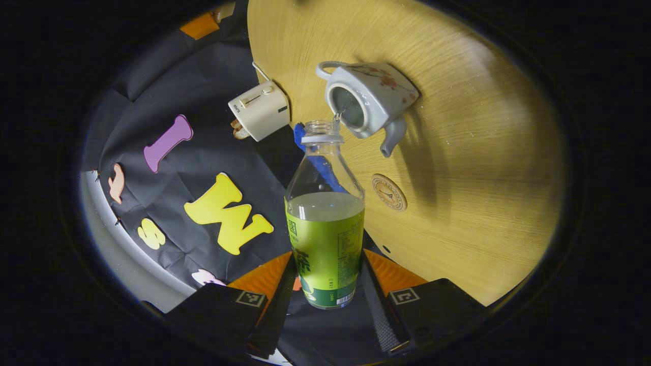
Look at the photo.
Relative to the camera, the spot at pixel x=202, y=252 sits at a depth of 571mm.
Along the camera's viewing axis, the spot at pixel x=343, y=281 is 108mm out.
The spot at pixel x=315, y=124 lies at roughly 99mm from the camera.
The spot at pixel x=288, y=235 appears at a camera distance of 635mm.
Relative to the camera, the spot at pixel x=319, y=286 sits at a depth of 105mm.
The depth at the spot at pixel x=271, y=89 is 338mm.
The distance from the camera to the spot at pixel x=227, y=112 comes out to 505mm.
